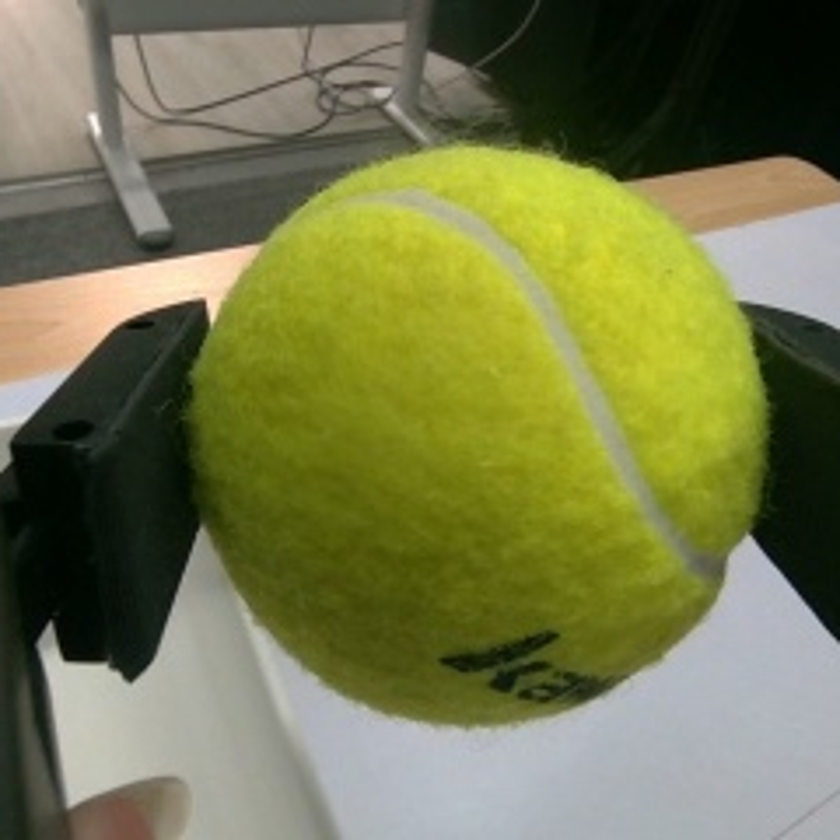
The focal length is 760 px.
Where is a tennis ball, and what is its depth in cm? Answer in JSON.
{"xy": [474, 425], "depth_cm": 7.2}
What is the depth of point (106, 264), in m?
1.503
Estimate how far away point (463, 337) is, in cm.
7.3
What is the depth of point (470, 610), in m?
0.076
